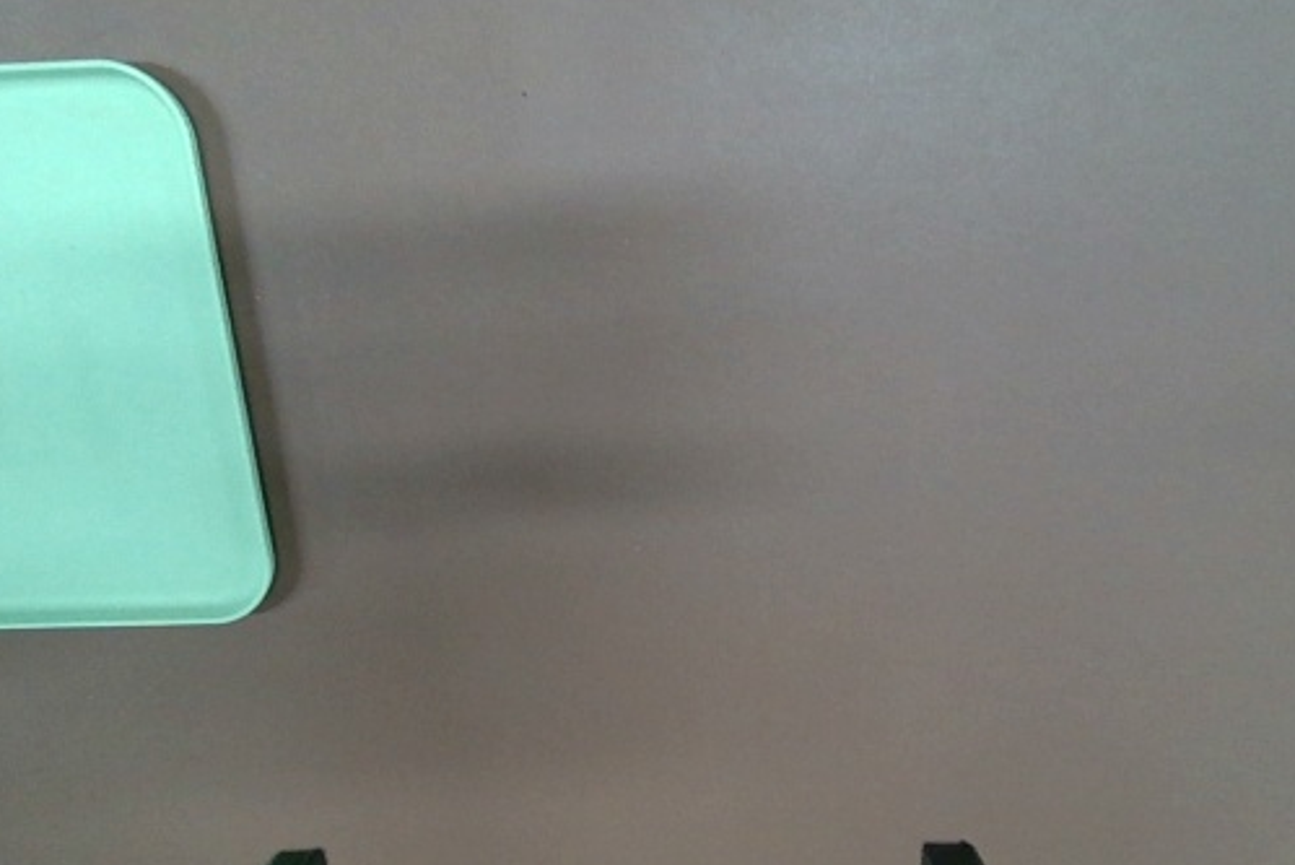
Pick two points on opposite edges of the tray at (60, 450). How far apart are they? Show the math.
Physical size ≈ 27.4 cm
Edge pixels: (52, 63), (65, 624)
Size in the image = √((65 - 52)² + (624 - 63)²) = 561 px
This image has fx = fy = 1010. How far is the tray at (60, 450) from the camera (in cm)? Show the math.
Distance = focal length × physical size / size in the image = 1010 × 27.4 / 561 = 49.3 cm
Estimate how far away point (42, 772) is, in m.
0.557
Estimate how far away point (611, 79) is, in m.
0.427
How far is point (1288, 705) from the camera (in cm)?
51.6
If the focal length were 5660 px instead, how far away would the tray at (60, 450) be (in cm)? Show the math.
Distance = focal length × physical size / size in the image = 5660 × 27.4 / 561 = 276.4 cm
